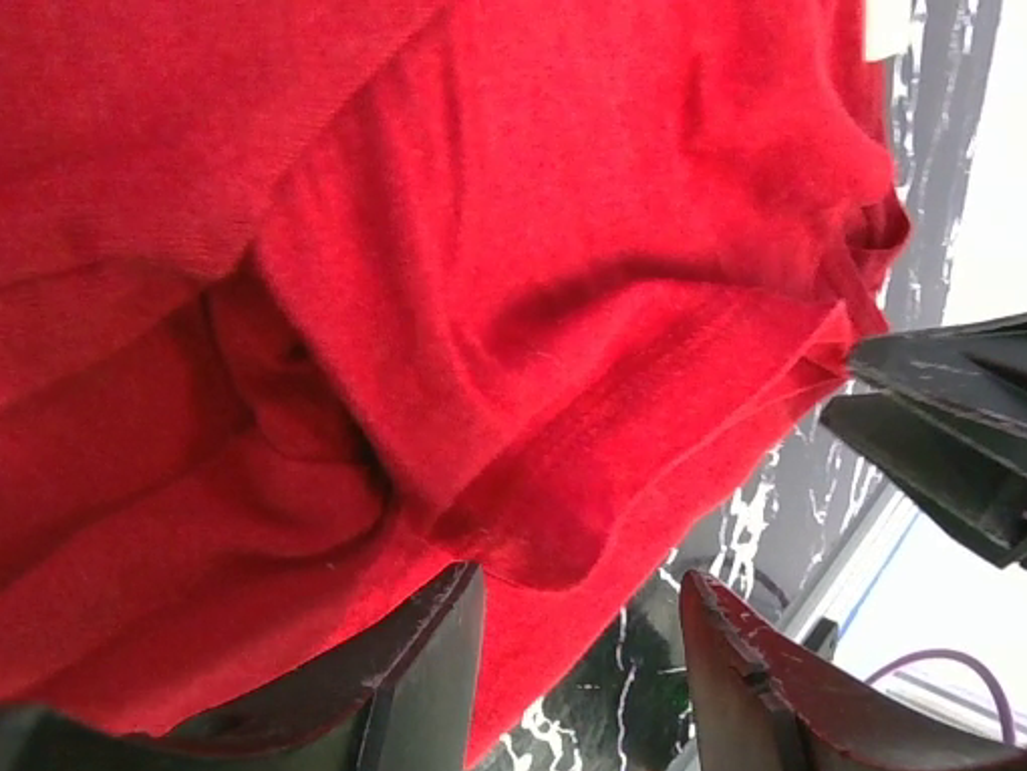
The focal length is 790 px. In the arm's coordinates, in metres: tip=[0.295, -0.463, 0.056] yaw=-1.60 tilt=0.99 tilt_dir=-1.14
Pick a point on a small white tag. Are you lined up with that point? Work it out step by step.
Small white tag: at (895, 41)
Going straight down, the gripper lands at: (528, 569)
Error right in the picture ≈ 0.196 m
Error up in the picture ≈ 0.101 m
Picture right, in the arm's axes = (cos(yaw), sin(yaw)) = (cos(-1.60), sin(-1.60)) = (-0.029, -1.000)
Picture up, in the arm's axes = (-sin(yaw), cos(yaw)) = (1.000, -0.029)
Move = error right × picture right + error up × picture up = 0.196 × (-0.029, -1.000) + 0.101 × (1.000, -0.029) = (0.095, -0.199) m
Goal = tip + move = (0.295, -0.463) + (0.095, -0.199) = (0.390, -0.662) m
Distance to move = √(0.095² + (-0.199)²) = 0.221 m
Lined up (within 0.02 m)? 0.221 ≥ 0.02, so no
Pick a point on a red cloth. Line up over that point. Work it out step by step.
Red cloth: at (343, 296)
Going straight down, the gripper lands at: (528, 569)
Error right in the picture ≈ -0.031 m
Error up in the picture ≈ 0.059 m
Picture right, in the arm's axes = (cos(yaw), sin(yaw)) = (cos(-1.60), sin(-1.60)) = (-0.029, -1.000)
Picture up, in the arm's axes = (-sin(yaw), cos(yaw)) = (1.000, -0.029)
Move = error right × picture right + error up × picture up = -0.031 × (-0.029, -1.000) + 0.059 × (1.000, -0.029) = (0.060, 0.029) m
Goal = tip + move = (0.295, -0.463) + (0.060, 0.029) = (0.355, -0.434) m
Distance to move = √(0.060² + 0.029²) = 0.067 m
Lined up to begin with (within 0.02 m)? 0.067 ≥ 0.02, so no
